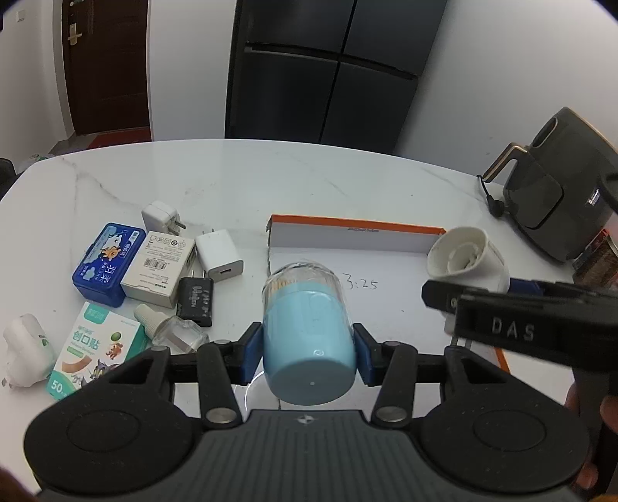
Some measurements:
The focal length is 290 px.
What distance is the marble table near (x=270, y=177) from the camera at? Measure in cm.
approx. 44.3cm
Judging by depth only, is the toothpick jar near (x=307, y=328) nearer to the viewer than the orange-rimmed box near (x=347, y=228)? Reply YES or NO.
YES
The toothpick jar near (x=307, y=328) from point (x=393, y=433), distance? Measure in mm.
approx. 72mm
